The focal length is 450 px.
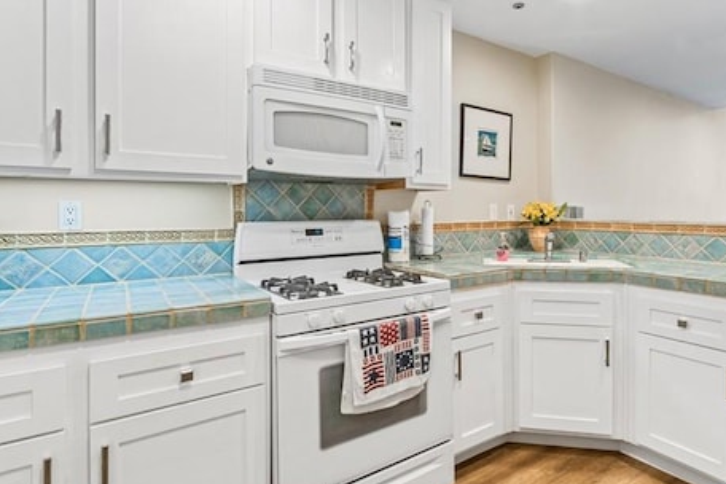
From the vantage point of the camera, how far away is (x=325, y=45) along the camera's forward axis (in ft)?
6.50

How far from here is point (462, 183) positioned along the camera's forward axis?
2862 millimetres

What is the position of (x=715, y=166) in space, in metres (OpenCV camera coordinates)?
(3.85, -0.82, 4.49)

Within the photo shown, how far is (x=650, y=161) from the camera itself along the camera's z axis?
3.81 meters

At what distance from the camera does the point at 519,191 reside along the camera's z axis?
10.3ft

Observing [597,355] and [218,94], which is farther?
[597,355]

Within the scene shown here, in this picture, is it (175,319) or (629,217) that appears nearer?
(175,319)

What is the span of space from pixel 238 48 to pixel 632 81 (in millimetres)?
3426

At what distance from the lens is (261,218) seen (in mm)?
2182

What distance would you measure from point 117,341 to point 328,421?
2.39 ft

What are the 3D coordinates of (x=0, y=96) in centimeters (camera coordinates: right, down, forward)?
(-110, -45, 148)

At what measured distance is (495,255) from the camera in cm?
279

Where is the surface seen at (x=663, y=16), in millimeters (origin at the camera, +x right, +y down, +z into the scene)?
(1785, -1340, 2440)

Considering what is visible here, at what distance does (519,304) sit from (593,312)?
346 mm

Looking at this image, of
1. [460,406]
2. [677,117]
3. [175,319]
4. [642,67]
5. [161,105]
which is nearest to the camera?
[175,319]

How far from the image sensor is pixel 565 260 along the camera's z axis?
2.52 m

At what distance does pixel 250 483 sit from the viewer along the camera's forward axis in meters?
1.56

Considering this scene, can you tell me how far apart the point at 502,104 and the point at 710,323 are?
1.87 metres

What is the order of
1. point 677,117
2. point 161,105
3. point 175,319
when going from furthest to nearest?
point 677,117, point 161,105, point 175,319

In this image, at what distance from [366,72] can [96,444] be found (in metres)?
1.73

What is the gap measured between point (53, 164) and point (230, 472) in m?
1.15

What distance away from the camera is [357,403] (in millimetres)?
1633

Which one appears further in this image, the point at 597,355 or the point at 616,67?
the point at 616,67
